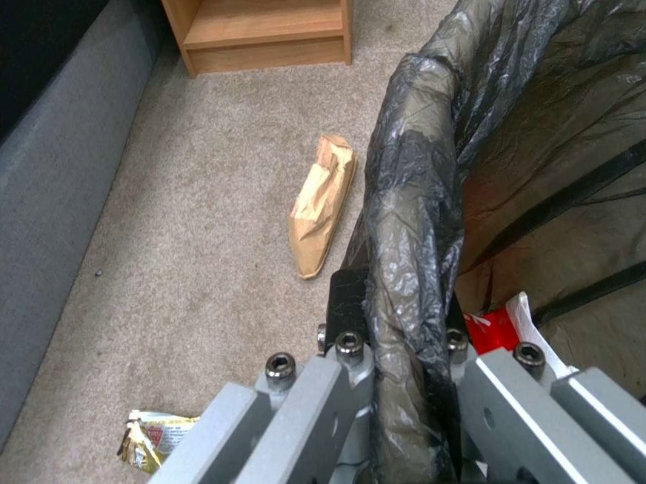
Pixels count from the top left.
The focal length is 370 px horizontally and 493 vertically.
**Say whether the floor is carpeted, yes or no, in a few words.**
Yes, it's carpeted.

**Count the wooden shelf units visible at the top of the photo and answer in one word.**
One

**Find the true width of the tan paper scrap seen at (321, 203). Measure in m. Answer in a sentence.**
The span of the tan paper scrap seen at (321, 203) from edge to edge is 0.075 metres.

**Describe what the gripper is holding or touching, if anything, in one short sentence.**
The gripper's jaws are on either side of the bin's rim, which is covered by a dark plastic liner.

